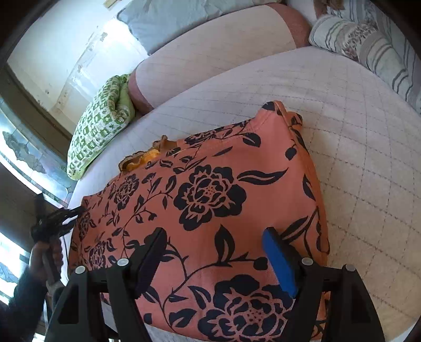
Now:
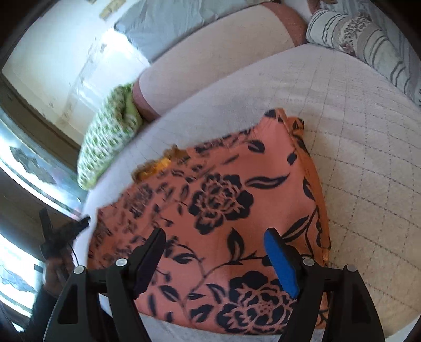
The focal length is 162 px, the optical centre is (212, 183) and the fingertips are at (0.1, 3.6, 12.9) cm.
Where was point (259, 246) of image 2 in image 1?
[252, 247]
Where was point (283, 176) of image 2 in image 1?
[280, 172]
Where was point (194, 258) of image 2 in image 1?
[176, 256]
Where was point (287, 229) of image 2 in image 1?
[284, 230]
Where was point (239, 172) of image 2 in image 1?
[231, 165]
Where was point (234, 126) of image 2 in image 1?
[228, 120]
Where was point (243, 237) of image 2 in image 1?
[234, 235]
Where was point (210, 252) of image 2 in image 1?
[195, 251]
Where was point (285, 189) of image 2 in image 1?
[282, 186]
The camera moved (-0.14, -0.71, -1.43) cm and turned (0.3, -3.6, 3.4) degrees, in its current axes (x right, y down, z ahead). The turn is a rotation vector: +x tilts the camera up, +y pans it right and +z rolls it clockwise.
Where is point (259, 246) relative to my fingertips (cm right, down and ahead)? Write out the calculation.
Same point in image 1: (252, 247)
Lens distortion: small
Corrected for the turn = (252, 247) rotated by (-0.3, 3.6, -3.4) degrees = (267, 246)
Shift in x = 267 − 259 = 8 px, too small to triangulate
Depth ≈ 11.9 cm
Right of the camera ≈ 3.8 cm
Down from the camera ≈ 5.1 cm
Offset = (right, down, depth) − fingertips = (3.8, 5.1, 11.9) − (0.1, 3.6, 12.9) = (3.7, 1.5, -1.0) cm
Between the fingers? maybe
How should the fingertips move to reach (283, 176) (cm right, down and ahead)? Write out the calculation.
Same point in image 1: (280, 172)
Lens distortion: small
Corrected for the turn = (280, 172) rotated by (-0.3, 3.6, -3.4) degrees = (291, 168)
Shift in x = 291 − 283 = 8 px, too small to triangulate
Depth ≈ 13.8 cm
Right of the camera ≈ 6.5 cm
Down from the camera ≈ -0.6 cm
Offset = (right, down, depth) − fingertips = (6.5, -0.6, 13.8) − (0.1, 3.6, 12.9) = (6.4, -4.2, 0.9) cm
Between the fingers? no
